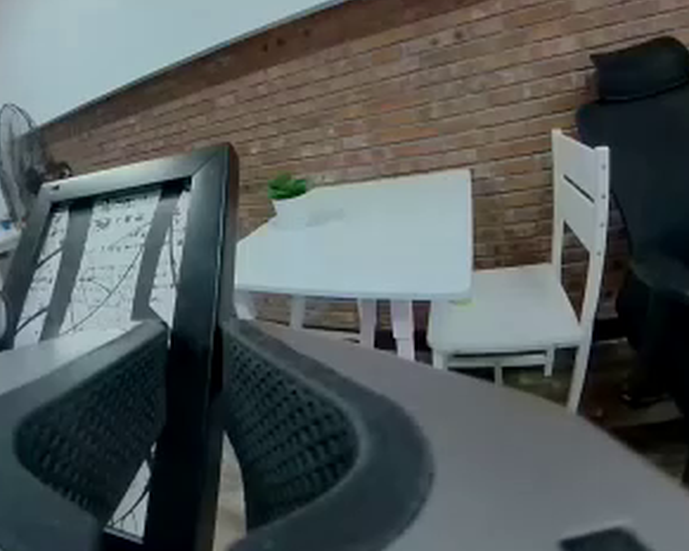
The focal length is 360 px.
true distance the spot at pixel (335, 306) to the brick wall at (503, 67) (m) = 1.16
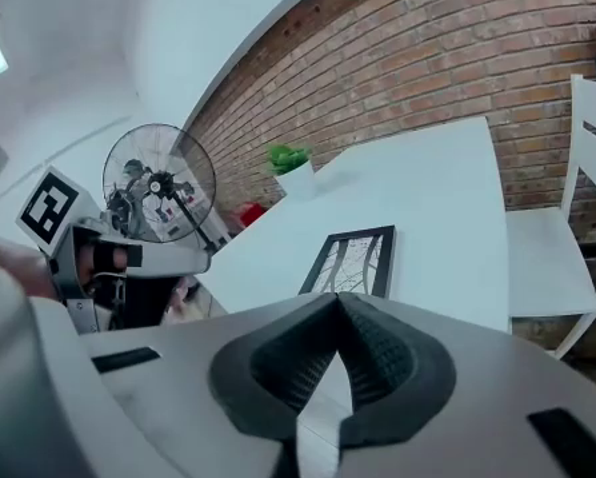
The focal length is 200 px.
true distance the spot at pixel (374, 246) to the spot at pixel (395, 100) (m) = 0.68
